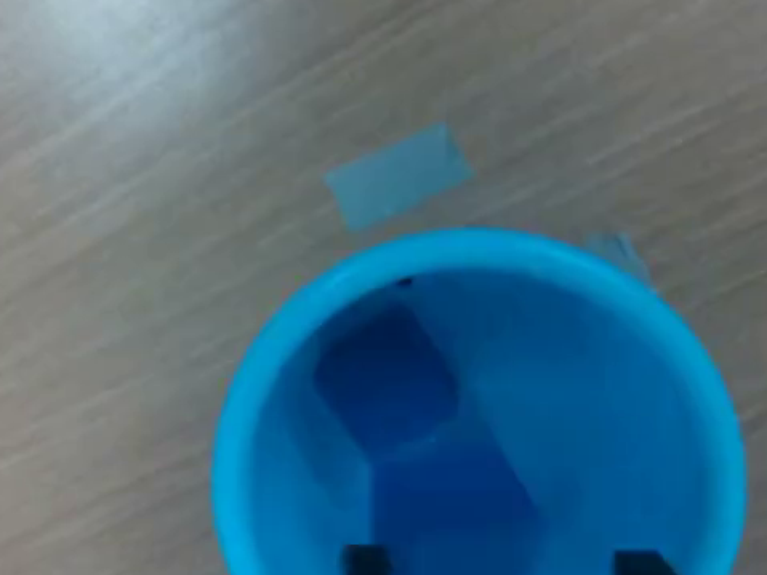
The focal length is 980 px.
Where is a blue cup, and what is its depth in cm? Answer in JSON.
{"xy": [479, 402], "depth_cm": 25.4}
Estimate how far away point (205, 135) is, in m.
0.25
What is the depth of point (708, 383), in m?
0.18
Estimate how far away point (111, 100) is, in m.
0.26
